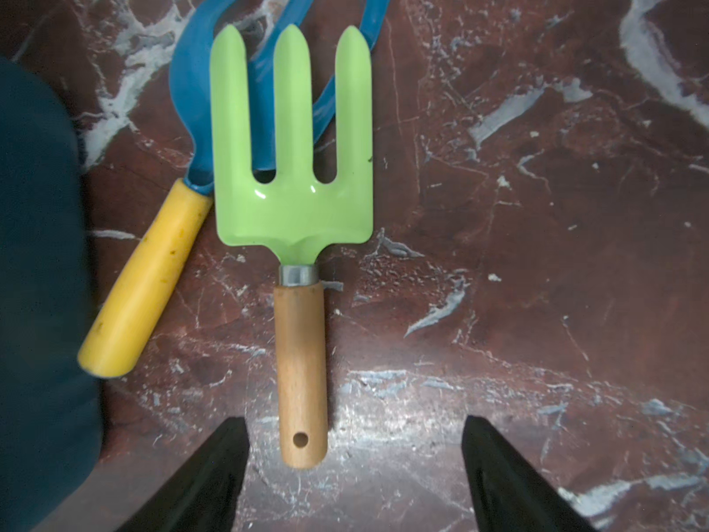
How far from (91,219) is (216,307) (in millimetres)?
87

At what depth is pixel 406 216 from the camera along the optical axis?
0.14 meters

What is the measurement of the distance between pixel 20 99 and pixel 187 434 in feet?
0.57

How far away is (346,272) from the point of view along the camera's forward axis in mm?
149

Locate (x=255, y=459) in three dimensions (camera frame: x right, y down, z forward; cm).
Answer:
(-5.4, 9.9, 16.6)

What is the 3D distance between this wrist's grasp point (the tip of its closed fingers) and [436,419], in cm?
6.9

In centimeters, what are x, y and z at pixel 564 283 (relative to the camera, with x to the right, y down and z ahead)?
(9.4, 0.7, 13.4)

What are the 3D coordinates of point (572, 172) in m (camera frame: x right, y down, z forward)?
(0.094, -0.038, 0.129)

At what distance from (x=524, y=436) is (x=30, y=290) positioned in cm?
23.4

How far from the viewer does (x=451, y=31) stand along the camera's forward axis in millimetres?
131

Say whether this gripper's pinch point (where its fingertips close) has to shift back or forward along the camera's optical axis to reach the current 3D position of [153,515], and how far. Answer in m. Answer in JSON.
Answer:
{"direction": "back", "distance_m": 0.036}

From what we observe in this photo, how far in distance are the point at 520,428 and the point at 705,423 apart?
74mm

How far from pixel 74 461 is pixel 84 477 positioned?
0.076 feet

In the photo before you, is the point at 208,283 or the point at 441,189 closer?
the point at 441,189

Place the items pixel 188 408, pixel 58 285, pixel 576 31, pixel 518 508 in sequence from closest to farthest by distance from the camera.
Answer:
1. pixel 518 508
2. pixel 576 31
3. pixel 58 285
4. pixel 188 408

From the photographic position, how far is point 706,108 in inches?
4.71

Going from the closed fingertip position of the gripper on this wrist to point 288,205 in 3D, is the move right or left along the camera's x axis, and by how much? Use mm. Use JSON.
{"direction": "left", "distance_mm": 30}

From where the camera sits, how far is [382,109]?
5.46 inches

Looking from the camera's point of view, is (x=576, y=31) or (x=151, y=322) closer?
(x=576, y=31)

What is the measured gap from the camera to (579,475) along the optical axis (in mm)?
141

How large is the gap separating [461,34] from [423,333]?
0.13 m

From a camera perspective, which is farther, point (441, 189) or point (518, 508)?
point (441, 189)

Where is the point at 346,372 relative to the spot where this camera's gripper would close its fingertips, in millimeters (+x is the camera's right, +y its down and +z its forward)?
(-4, 1, 57)

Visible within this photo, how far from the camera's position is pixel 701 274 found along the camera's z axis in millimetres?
126

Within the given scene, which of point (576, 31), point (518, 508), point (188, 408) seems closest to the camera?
point (518, 508)

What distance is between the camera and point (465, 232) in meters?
0.14

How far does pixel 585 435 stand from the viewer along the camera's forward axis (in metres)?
0.14
